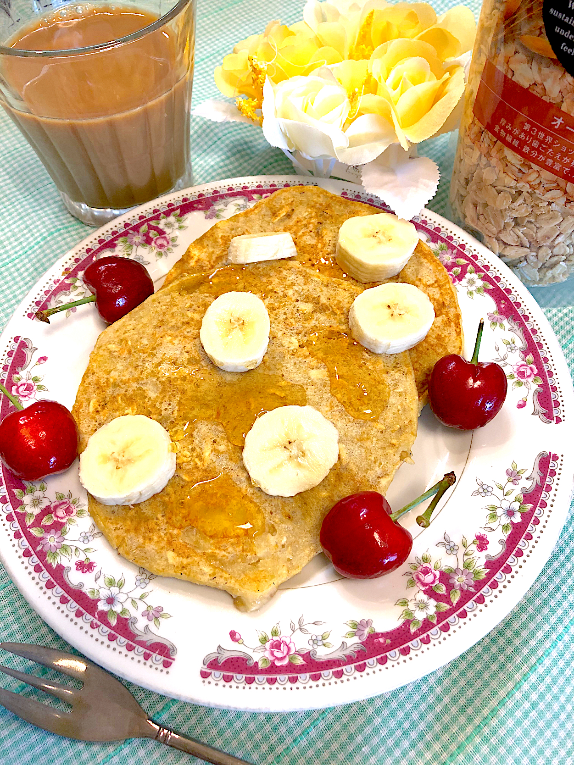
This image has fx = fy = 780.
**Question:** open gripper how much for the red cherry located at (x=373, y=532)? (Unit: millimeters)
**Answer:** 28 millimeters

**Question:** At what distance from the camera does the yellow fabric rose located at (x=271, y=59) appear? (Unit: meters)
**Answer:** 0.354 meters

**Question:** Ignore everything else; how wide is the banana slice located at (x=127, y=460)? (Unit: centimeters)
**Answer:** 3.4 centimeters

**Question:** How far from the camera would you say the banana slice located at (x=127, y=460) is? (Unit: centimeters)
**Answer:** 27.0 centimeters

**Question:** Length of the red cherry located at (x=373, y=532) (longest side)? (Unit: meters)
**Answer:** 0.049 meters

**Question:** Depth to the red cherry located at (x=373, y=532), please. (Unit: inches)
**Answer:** 10.0 inches

